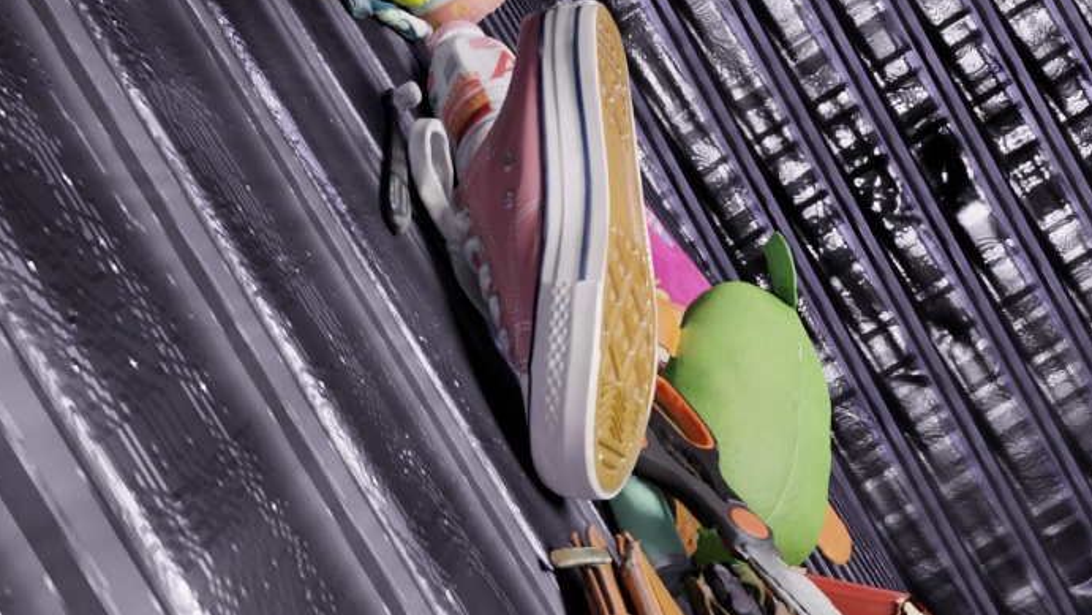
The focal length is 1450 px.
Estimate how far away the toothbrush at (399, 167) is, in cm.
69.3
